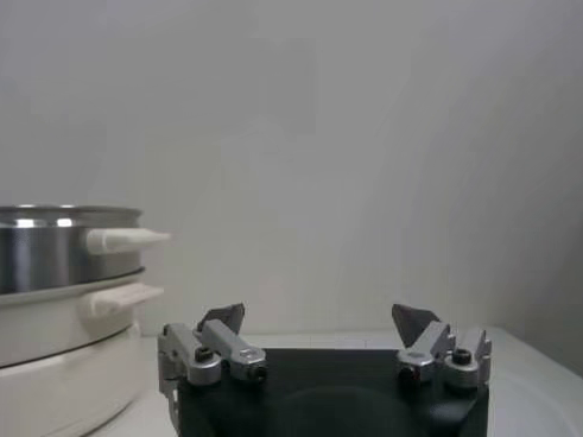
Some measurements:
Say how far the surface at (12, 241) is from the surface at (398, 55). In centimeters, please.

Estimated: 62.8 centimeters.

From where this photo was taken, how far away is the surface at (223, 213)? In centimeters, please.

Roughly 71.5 centimeters.

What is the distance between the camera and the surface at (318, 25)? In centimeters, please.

I'd say 69.8 centimeters.

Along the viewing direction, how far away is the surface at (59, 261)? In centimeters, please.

It's roughly 34.1 centimeters from the lens.

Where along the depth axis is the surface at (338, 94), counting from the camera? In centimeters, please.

That's 69.4 centimeters.

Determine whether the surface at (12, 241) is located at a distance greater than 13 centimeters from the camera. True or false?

True

